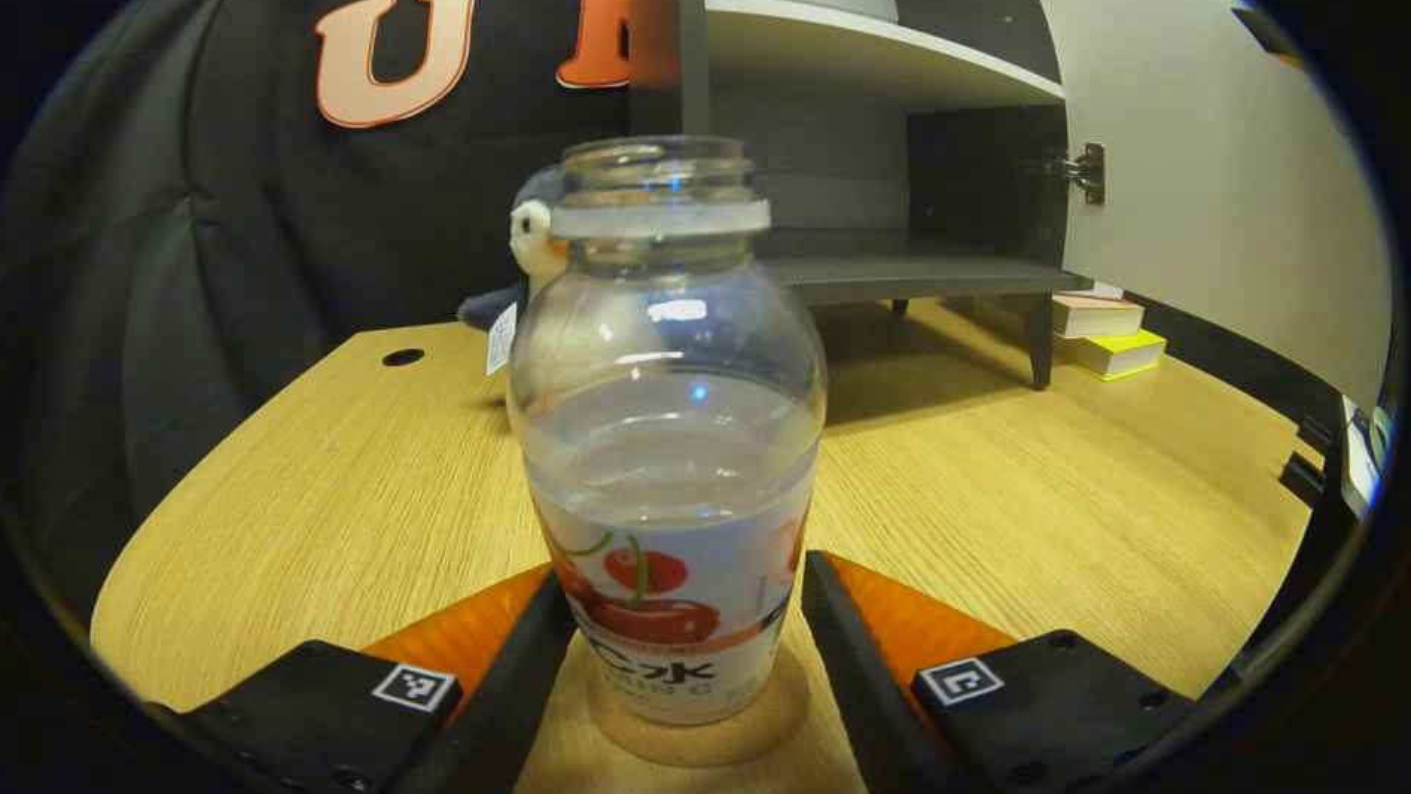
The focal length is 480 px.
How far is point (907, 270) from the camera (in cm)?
31.0
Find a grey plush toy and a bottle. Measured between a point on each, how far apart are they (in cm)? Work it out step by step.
Grey plush toy: pixel (536, 248), depth ≈ 30.9 cm
Bottle: pixel (667, 349), depth ≈ 8.3 cm
Offset across the image ≈ 13.1 cm
Depth offset = 30.9 - 8.3 = 22.6 cm
Straight-line distance = √(offset across the image² + depth offset²) = √(13.1² + 22.6²) = 26.1 cm
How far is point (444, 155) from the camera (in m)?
0.574
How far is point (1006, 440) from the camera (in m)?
0.316
